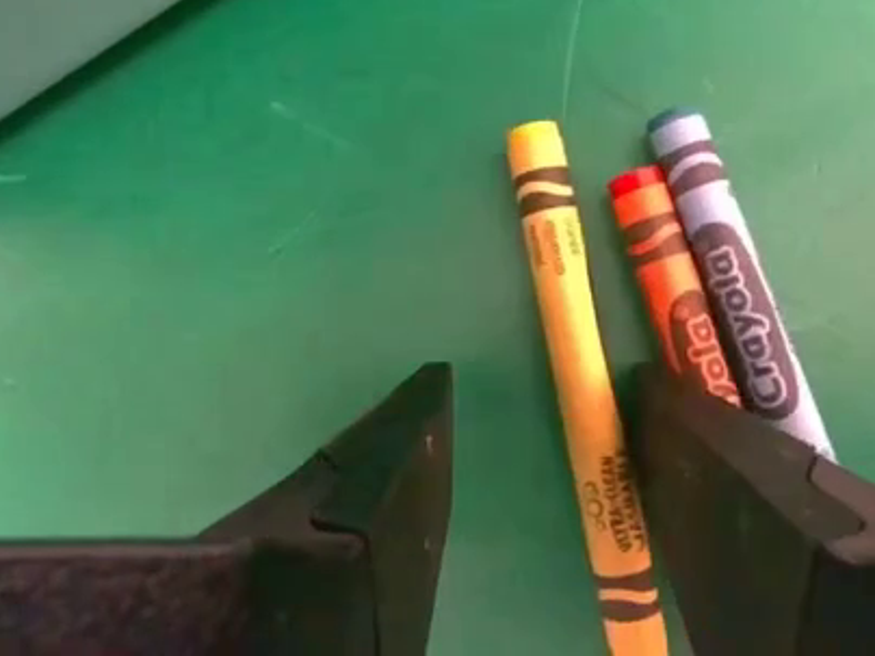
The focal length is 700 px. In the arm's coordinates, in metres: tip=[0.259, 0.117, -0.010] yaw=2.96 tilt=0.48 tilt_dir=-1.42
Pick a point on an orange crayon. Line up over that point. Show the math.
Orange crayon: at (655, 278)
Going straight down, the gripper lands at: (547, 394)
Offset right in the image ≈ 0.016 m
Offset up in the image ≈ 0.017 m
Image right, in the arm's axes = (cos(yaw), sin(yaw)) = (cos(2.96), sin(2.96)) = (-0.984, 0.181)
Image up, in the arm's axes = (-sin(yaw), cos(yaw)) = (-0.181, -0.984)
Move = offset right × image right + offset up × image up = 0.016 × (-0.984, 0.181) + 0.017 × (-0.181, -0.984) = (-0.019, -0.014) m
Target = tip + move = (0.259, 0.117) + (-0.019, -0.014) = (0.240, 0.103) m
Distance to move = √((-0.019)² + (-0.014)²) = 0.024 m
Lined up already (within 0.02 m)? 0.024 ≥ 0.02, so no
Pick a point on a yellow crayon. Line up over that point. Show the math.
Yellow crayon: at (568, 375)
Going straight down, the gripper lands at: (547, 394)
Offset right in the image ≈ 0.004 m
Offset up in the image ≈ 0.004 m
Image right, in the arm's axes = (cos(yaw), sin(yaw)) = (cos(2.96), sin(2.96)) = (-0.984, 0.181)
Image up, in the arm's axes = (-sin(yaw), cos(yaw)) = (-0.181, -0.984)
Move = offset right × image right + offset up × image up = 0.004 × (-0.984, 0.181) + 0.004 × (-0.181, -0.984) = (-0.005, -0.003) m
Target = tip + move = (0.259, 0.117) + (-0.005, -0.003) = (0.254, 0.114) m
Distance to move = √((-0.005)² + (-0.003)²) = 0.006 m
Lined up already (within 0.02 m)? 0.006 < 0.02, so yes
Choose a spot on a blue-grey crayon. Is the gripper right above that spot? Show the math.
Blue-grey crayon: at (733, 299)
Going straight down, the gripper lands at: (547, 394)
Offset right in the image ≈ 0.027 m
Offset up in the image ≈ 0.014 m
Image right, in the arm's axes = (cos(yaw), sin(yaw)) = (cos(2.96), sin(2.96)) = (-0.984, 0.181)
Image up, in the arm's axes = (-sin(yaw), cos(yaw)) = (-0.181, -0.984)
Move = offset right × image right + offset up × image up = 0.027 × (-0.984, 0.181) + 0.014 × (-0.181, -0.984) = (-0.029, -0.009) m
Target = tip + move = (0.259, 0.117) + (-0.029, -0.009) = (0.230, 0.108) m
Distance to move = √((-0.029)² + (-0.009)²) = 0.030 m
Lined up (within 0.02 m)? 0.030 ≥ 0.02, so no
